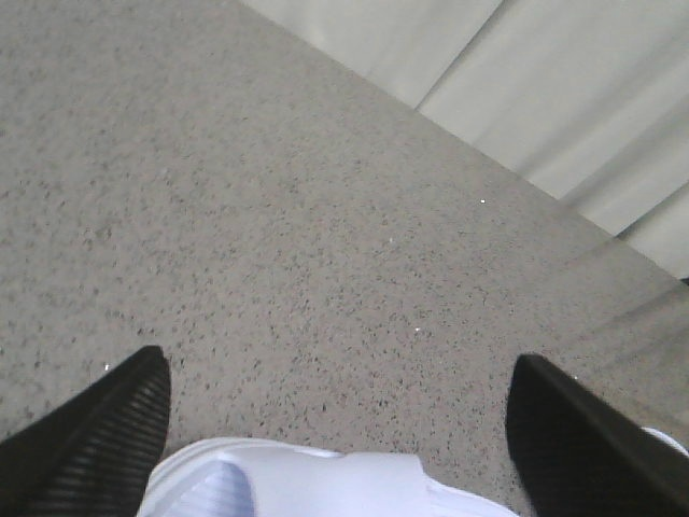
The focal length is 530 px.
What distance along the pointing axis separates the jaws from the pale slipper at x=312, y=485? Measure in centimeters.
roughly 7.3 centimetres

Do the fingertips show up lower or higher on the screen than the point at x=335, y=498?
higher

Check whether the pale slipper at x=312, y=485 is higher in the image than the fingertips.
no

